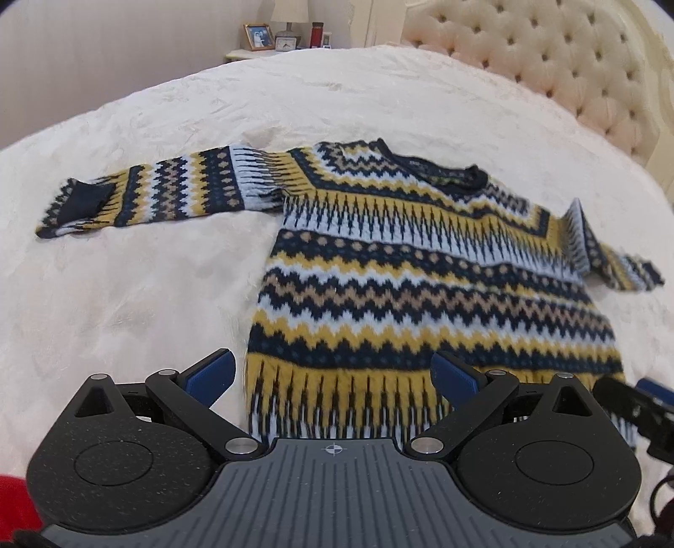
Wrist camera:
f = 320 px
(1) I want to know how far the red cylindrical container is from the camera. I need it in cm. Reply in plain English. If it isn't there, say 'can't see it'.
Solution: The red cylindrical container sits about 121.3 centimetres away.
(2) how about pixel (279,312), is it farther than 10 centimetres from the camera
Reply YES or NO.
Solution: YES
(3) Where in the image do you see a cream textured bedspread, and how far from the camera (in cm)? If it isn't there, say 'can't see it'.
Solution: (139,287), 23.2 centimetres
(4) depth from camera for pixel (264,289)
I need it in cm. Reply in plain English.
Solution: Estimated at 23.4 centimetres.
